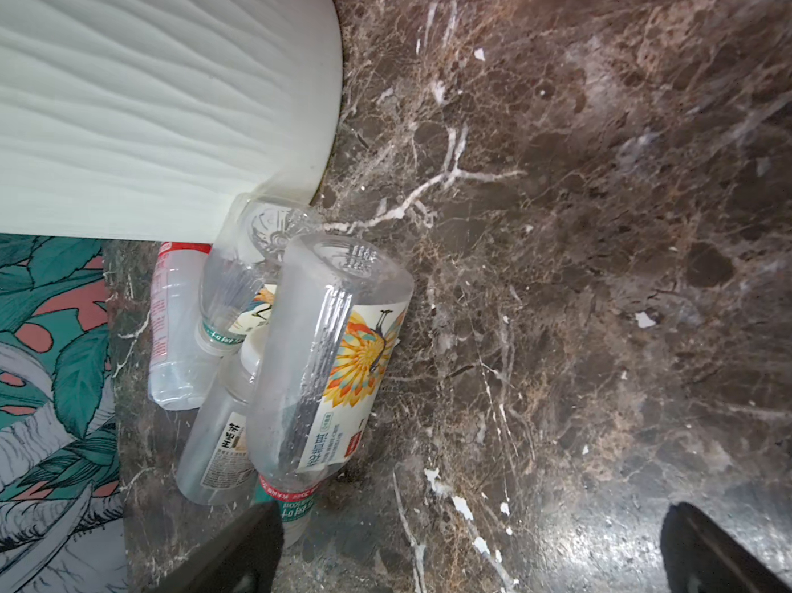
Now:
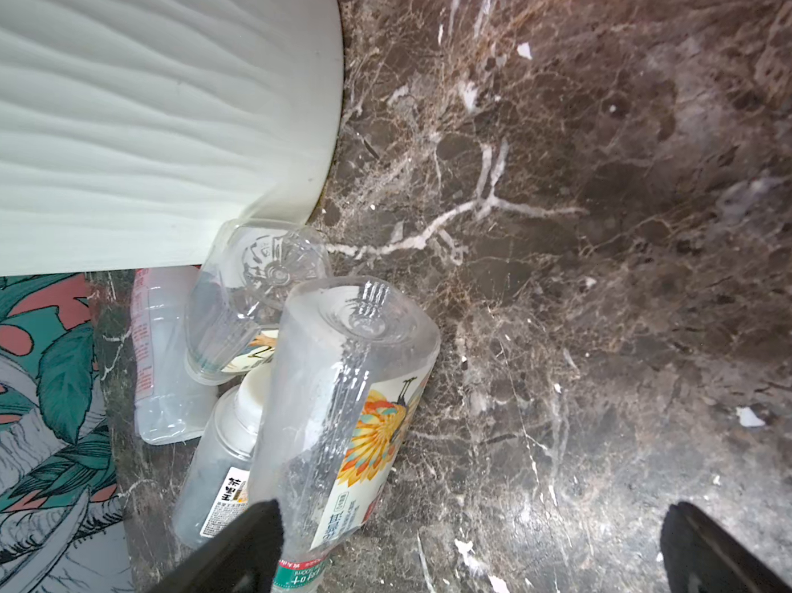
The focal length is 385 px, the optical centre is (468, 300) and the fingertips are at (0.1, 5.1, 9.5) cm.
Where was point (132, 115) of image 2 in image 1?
[174, 100]
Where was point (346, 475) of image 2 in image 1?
[331, 394]
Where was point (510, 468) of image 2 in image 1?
[469, 395]
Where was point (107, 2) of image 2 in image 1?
[156, 11]
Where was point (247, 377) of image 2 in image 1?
[249, 336]
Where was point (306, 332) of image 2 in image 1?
[301, 267]
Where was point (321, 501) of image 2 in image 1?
[309, 418]
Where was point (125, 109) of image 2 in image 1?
[168, 94]
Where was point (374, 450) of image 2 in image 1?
[355, 374]
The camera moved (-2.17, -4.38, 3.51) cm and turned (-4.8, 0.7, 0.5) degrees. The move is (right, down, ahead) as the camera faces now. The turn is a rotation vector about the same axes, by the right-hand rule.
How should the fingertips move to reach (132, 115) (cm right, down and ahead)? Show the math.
Match in image 1: (174, 100)
Lens distortion: small
Corrected for the turn = (174, 100) rotated by (4.8, -0.7, -0.5) degrees = (150, 58)
Shift in y = 58 - 115 = -57 px
Pixels from centre = 58 - 300 = -242 px
Depth = (focal length · move down - pixels from centre · move ahead) / shift = (385 · (-4.38) - (-242) · 3.51) / (-57) = (-1686.3 - (-849.42)) / (-57) = -836.88 / (-57) = 14.7 cm
Right of the camera ≈ -12.9 cm
Down from the camera ≈ -6.7 cm
From the fingertips = (right, down, depth) - fingertips = (-12.9, -6.7, 14.7) - (0.1, 5.1, 9.5) = (-13.0, -11.8, 5.2) cm
Would closing now pinch that exact spot? no
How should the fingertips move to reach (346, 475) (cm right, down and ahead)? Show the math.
Match in image 1: (331, 394)
Lens distortion: small
Corrected for the turn = (331, 394) rotated by (4.8, -0.7, -0.5) degrees = (329, 362)
Shift in y = 362 - 475 = -113 px
Pixels from centre = 362 - 300 = 62 px
Depth = (focal length · move down - pixels from centre · move ahead) / shift = (385 · (-4.38) - 62 · 3.51) / (-113) = (-1686.3 - 217.62) / (-113) = -1903.92 / (-113) = 16.8 cm
Right of the camera ≈ -5.3 cm
Down from the camera ≈ 7.2 cm
From the fingertips = (right, down, depth) - fingertips = (-5.3, 7.2, 16.8) - (0.1, 5.1, 9.5) = (-5.4, 2.1, 7.3) cm
Would closing now pinch that exact spot? no
